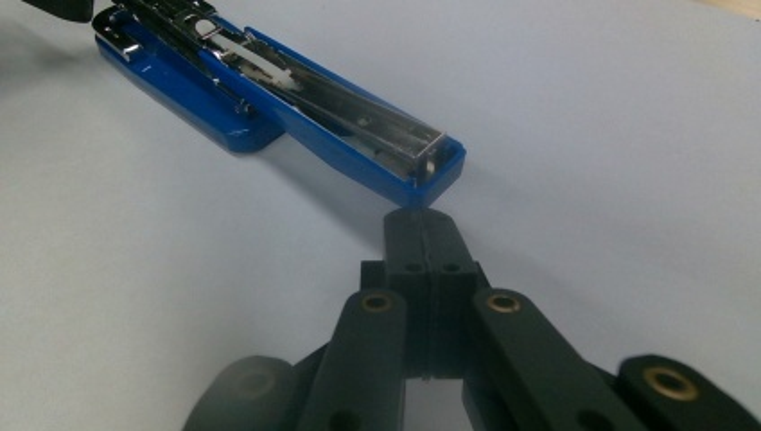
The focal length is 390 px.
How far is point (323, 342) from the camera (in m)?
0.120
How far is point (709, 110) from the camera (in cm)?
17.5
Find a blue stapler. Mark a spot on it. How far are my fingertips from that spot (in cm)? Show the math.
Where the fingertips would meet: pixel (410, 237), depth ≈ 11.2 cm
Blue stapler: pixel (239, 85), depth ≈ 14.9 cm
Forward = object depth - fingertip depth = 14.9 - 11.2 = 3.7 cm
Right of the fingertips ≈ -6.3 cm
Down from the fingertips ≈ -5.6 cm
Total distance = √(forward² + right² + down²) = √(3.7² + (-6.3)² + (-5.6)²) = 9.2 cm
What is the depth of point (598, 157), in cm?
16.0
